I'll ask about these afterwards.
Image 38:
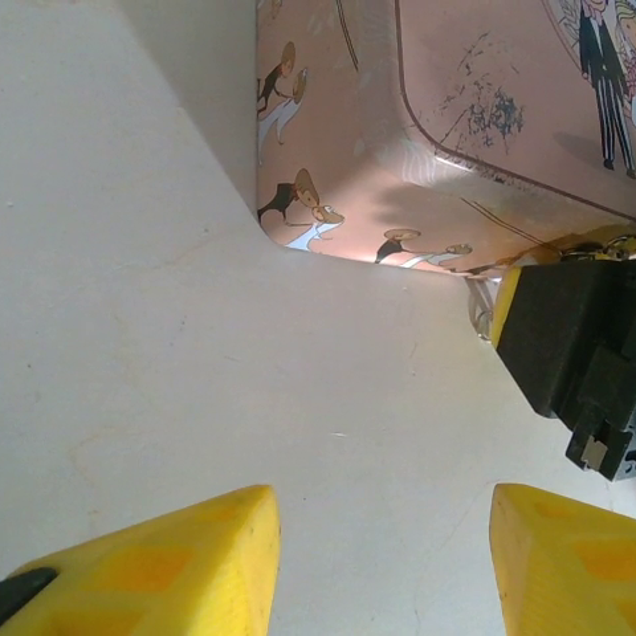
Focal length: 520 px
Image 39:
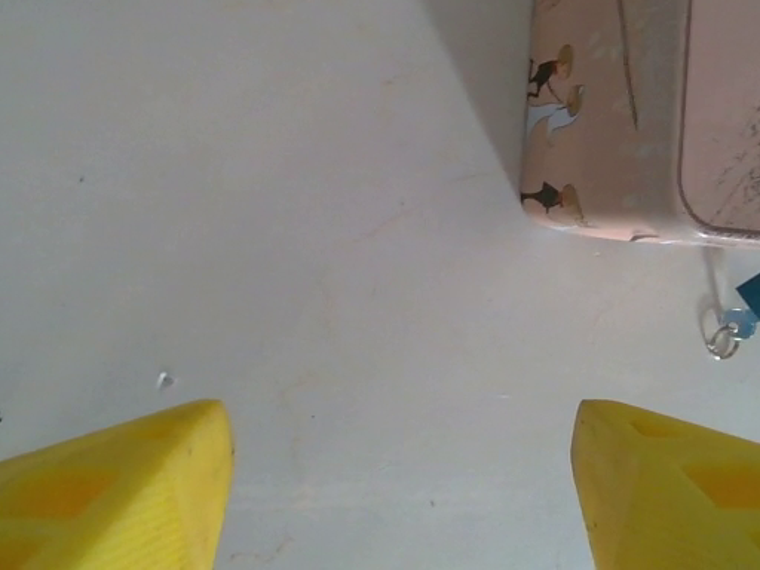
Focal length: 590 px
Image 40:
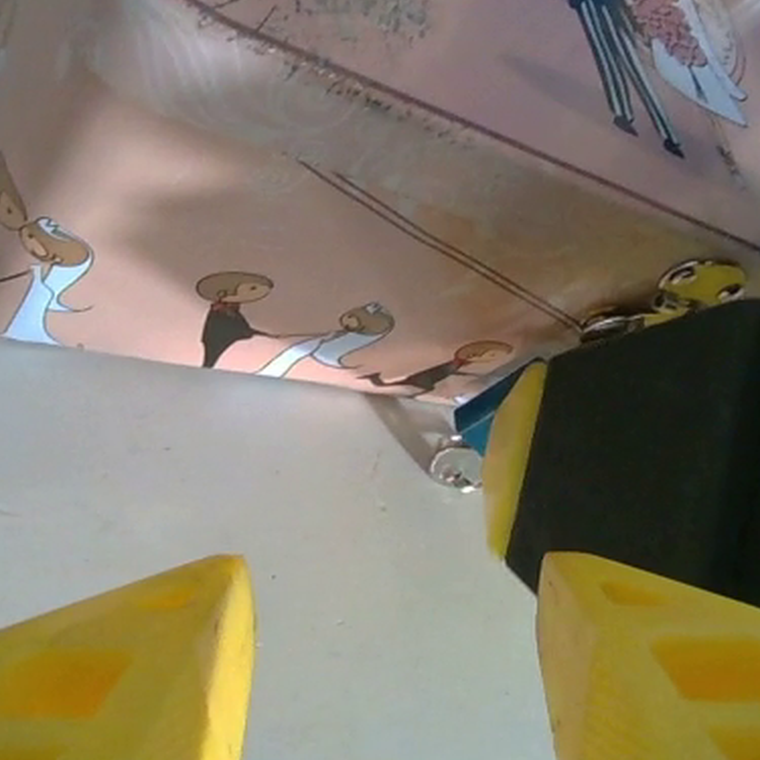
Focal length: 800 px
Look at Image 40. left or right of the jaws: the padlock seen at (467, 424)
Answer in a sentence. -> Measured against the claw, the padlock seen at (467, 424) lies right.
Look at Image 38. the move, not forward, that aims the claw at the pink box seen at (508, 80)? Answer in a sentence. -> To center the pink box seen at (508, 80) on the tool axis, the gripper moves 1.4 inches to the right and 2.7 inches up.
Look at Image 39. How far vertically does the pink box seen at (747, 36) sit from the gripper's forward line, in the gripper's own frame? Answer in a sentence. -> Aligning the fingers with the pink box seen at (747, 36), as seen in the wrist camera, takes a vertical move of 1.9 inches up.
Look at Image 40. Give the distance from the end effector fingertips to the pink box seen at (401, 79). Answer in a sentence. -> From the fingertips, the distance to the pink box seen at (401, 79) comes to 2.7 inches.
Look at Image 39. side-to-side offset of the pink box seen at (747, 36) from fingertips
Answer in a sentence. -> With respect to the gripper tips, the lateral displacement of the pink box seen at (747, 36) is 3.6 inches to the right.
